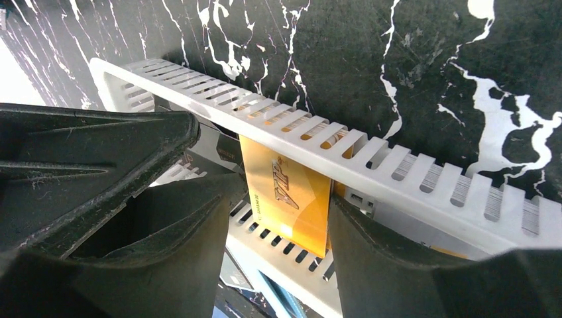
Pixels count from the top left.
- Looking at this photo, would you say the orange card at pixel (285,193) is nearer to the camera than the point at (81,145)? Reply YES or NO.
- NO
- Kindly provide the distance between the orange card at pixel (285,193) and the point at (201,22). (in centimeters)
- 10.5 cm
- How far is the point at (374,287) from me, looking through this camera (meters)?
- 0.077 m
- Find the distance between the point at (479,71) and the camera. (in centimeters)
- 9.0 cm
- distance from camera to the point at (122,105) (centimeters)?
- 20.5 cm
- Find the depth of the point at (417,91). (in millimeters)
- 105 mm
